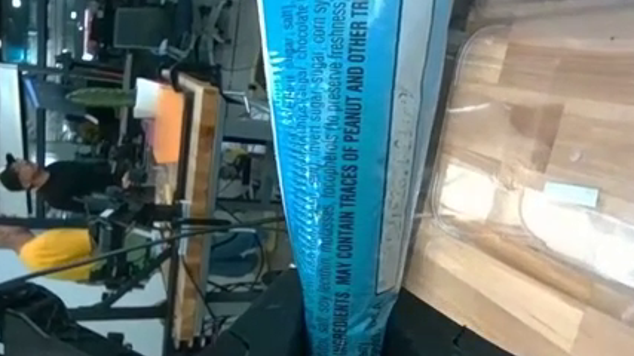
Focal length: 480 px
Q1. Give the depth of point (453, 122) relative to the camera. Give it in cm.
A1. Its depth is about 35.7 centimetres.

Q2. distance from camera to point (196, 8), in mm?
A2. Its depth is about 4600 millimetres.

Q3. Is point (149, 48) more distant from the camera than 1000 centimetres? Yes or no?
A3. no

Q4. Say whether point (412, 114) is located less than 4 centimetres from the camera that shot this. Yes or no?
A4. no

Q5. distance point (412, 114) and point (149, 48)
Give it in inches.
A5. My estimate is 197.3 inches.

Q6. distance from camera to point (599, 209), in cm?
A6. 24.9 centimetres.

